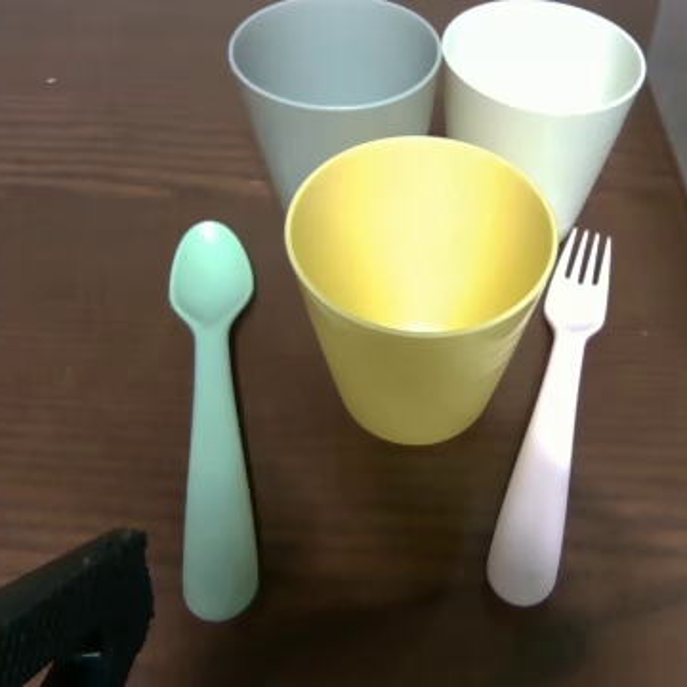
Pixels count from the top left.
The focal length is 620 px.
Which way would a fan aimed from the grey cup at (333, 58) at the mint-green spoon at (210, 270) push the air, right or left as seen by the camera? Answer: left
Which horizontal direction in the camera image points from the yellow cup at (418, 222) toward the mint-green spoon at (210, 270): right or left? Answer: left
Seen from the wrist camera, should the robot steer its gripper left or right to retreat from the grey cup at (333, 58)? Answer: right
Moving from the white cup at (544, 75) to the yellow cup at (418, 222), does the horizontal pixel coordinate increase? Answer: no
